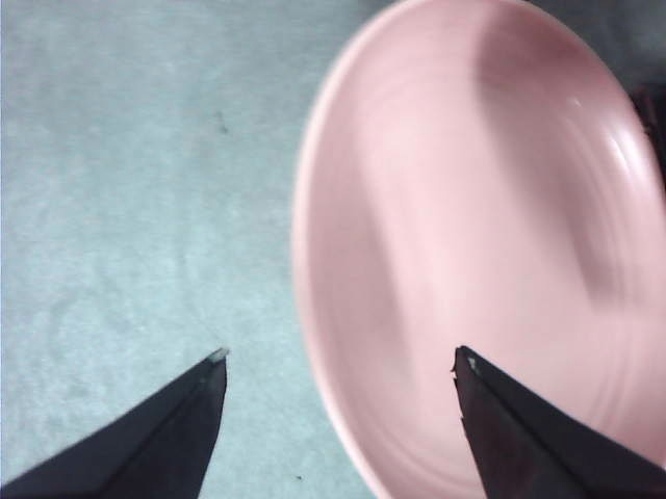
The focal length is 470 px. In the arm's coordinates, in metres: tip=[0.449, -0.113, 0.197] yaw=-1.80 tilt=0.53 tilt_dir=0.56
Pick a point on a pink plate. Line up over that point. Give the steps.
Pink plate: pixel (480, 194)
Where the gripper would land: (435, 311)
Offset right in the image ≈ 0.021 m
Offset up in the image ≈ 0.057 m
Image right, in the arm's axes = (cos(yaw), sin(yaw)) = (cos(-1.80), sin(-1.80)) = (-0.227, -0.974)
Image up, in the arm's axes = (-sin(yaw), cos(yaw)) = (0.974, -0.227)
Move = offset right · image right + offset up · image up = 0.021 · (-0.227, -0.974) + 0.057 · (0.974, -0.227) = (0.051, -0.033) m
Goal = tip + move = (0.449, -0.113) + (0.051, -0.033) = (0.500, -0.146) m
Distance to move = √(0.051² + (-0.033)²) = 0.061 m
Lined up before moving (within 0.02 m)? 0.061 ≥ 0.02, so no
